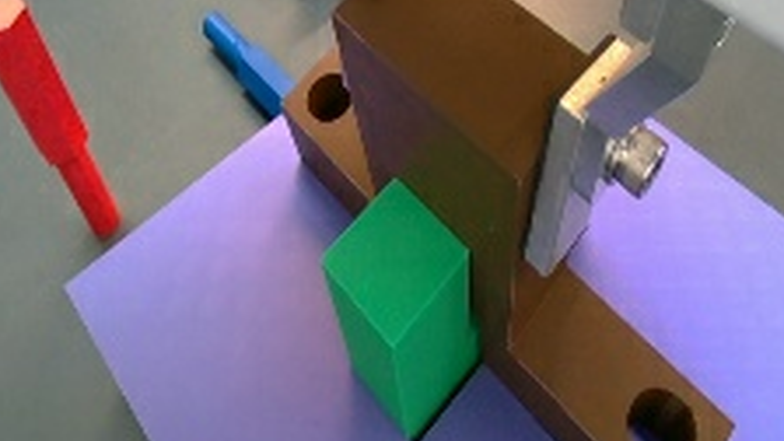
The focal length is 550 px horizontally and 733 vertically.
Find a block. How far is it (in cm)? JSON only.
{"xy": [397, 281], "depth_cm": 15.1}
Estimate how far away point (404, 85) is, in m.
0.14
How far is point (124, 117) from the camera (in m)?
0.33
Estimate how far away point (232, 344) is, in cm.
20.2
